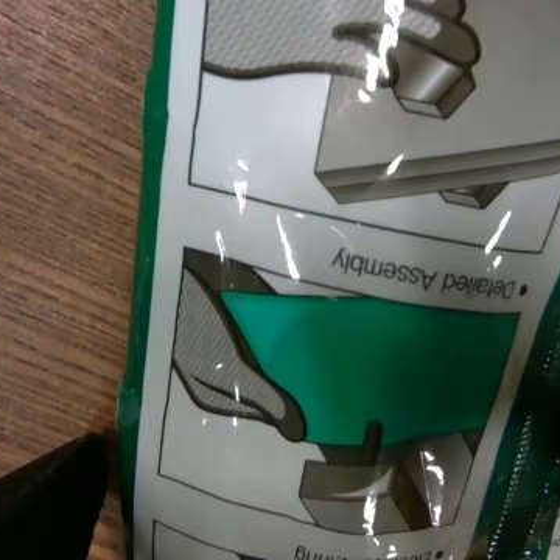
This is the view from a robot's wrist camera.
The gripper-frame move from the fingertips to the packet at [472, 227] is 1.9 centimetres to the right, 4.7 centimetres up and 0.2 centimetres back.
